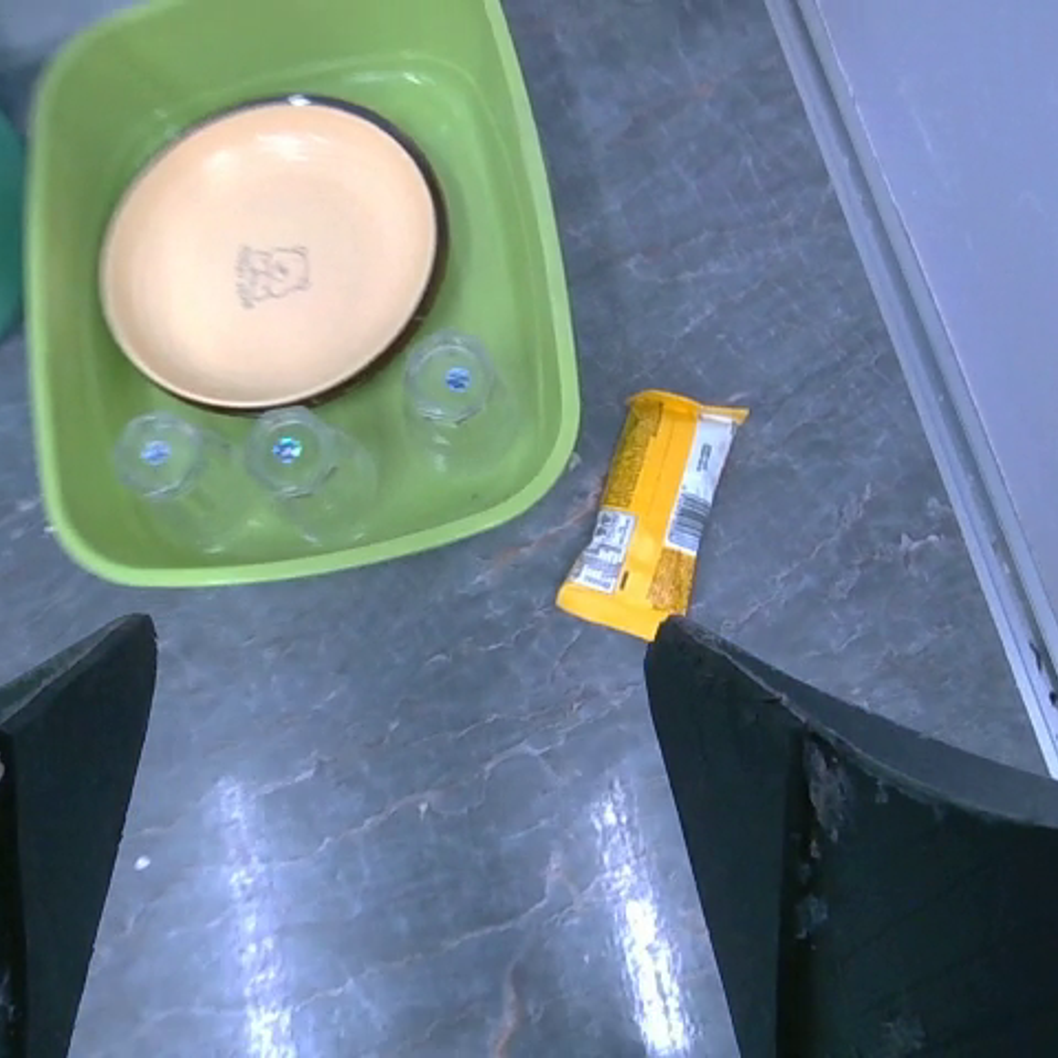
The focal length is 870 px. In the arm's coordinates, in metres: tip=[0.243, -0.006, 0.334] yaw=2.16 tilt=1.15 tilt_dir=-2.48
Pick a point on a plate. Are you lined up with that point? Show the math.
Plate: at (270, 252)
Going straight down, the gripper lands at: (507, 718)
Error right in the picture ≈ -0.129 m
Error up in the picture ≈ 0.278 m
Picture right, in the arm's axes = (cos(yaw), sin(yaw)) = (cos(2.16), sin(2.16)) = (-0.556, 0.831)
Picture up, in the arm's axes = (-sin(yaw), cos(yaw)) = (-0.831, -0.556)
Move = error right × picture right + error up × picture up = -0.129 × (-0.556, 0.831) + 0.278 × (-0.831, -0.556) = (-0.159, -0.262) m
Target = tip + move = (0.243, -0.006) + (-0.159, -0.262) = (0.084, -0.268) m
Length of the move = √((-0.159)² + (-0.262)²) = 0.306 m
Lined up (within 0.02 m)? 0.306 ≥ 0.02, so no
